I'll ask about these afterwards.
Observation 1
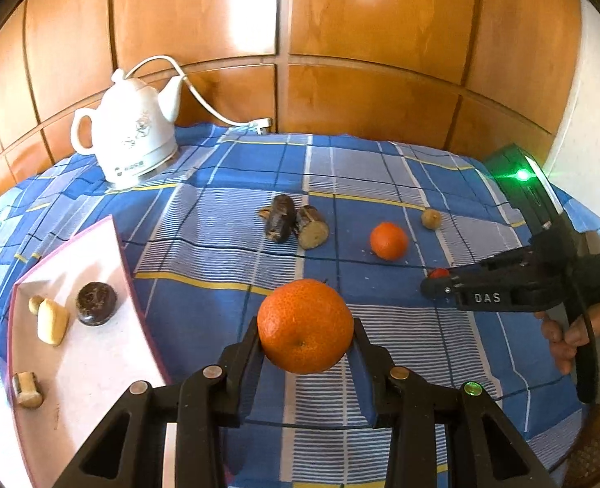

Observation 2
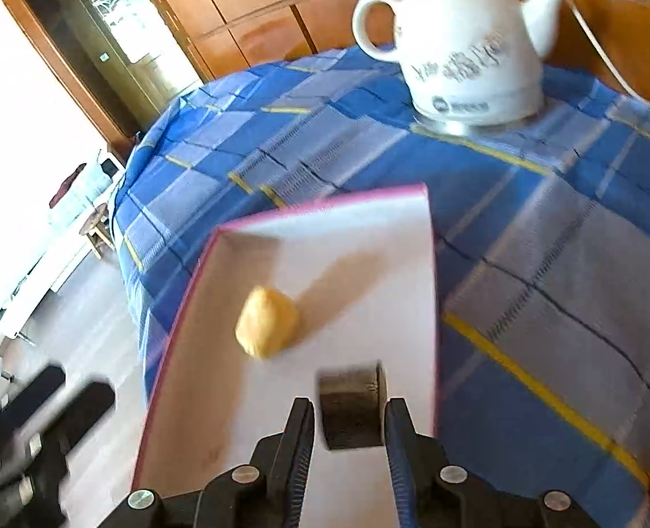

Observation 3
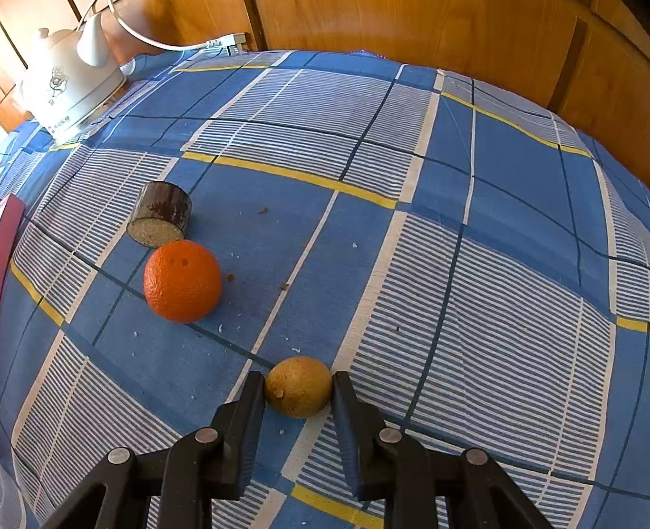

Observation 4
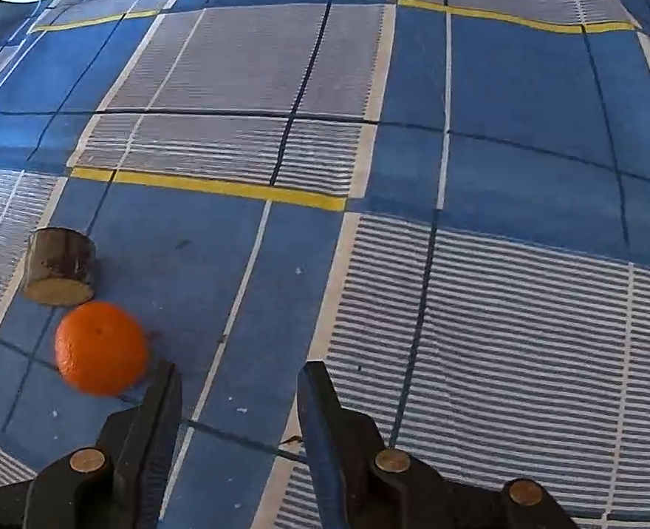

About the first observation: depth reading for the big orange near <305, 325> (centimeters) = 9.0
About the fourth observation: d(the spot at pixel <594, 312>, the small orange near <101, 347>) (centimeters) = 20.0
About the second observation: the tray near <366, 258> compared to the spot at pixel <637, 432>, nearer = spot at pixel <637, 432>
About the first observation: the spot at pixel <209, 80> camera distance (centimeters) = 41.0
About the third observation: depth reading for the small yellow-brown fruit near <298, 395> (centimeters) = 10.3
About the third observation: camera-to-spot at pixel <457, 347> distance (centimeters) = 12.5
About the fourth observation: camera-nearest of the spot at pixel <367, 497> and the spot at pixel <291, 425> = spot at pixel <367, 497>
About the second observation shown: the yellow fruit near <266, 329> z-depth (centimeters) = 21.2
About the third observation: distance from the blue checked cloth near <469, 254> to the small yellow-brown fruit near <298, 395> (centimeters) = 11.5
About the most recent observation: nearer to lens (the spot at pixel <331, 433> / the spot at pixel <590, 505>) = spot at pixel <331, 433>
